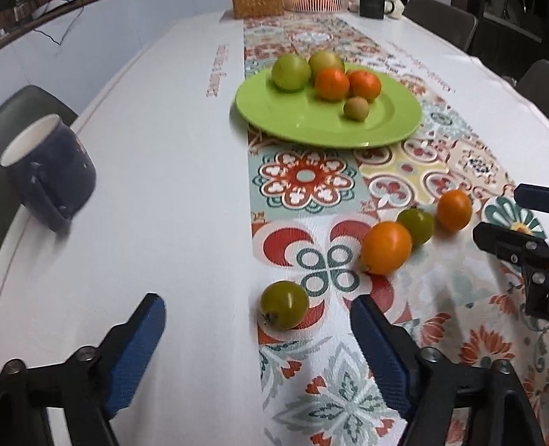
1. what's the real distance the point at (470, 304) to the point at (249, 322)
6.0 inches
2. what's the real distance the point at (315, 406) to the point at (394, 196)
6.7 inches
3. what's the real distance the point at (223, 372) to the point at (41, 297)
6.8 inches
4. Say the depth of the point at (34, 142).
7.7 inches
5. From this vantage point, how far off is the point at (394, 196)?
8.6 inches
